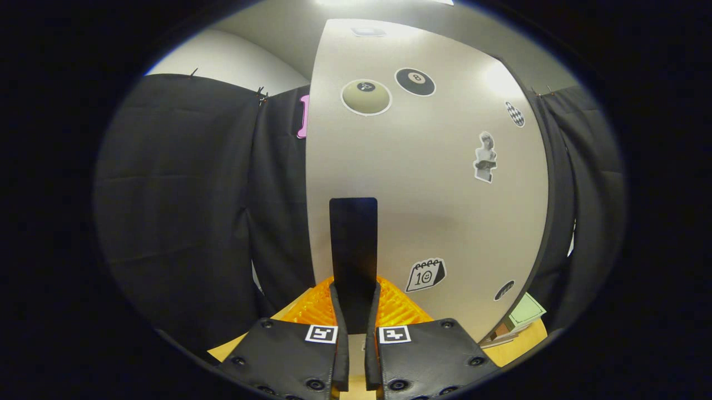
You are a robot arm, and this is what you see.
the spot at pixel x=351, y=141 depth value = 14 centimetres
deeper object, the spot at pixel x=273, y=323 vs the spot at pixel x=485, y=138 = The spot at pixel x=485, y=138
direct distance the spot at pixel x=418, y=198–the spot at pixel x=352, y=289 = 10 centimetres
closer: the spot at pixel x=332, y=159 or the spot at pixel x=352, y=289 = The spot at pixel x=352, y=289
range to the spot at pixel x=418, y=198 = 15 centimetres
camera depth of the spot at pixel x=485, y=114 = 15 centimetres
the spot at pixel x=332, y=159 → the spot at pixel x=485, y=114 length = 20 centimetres
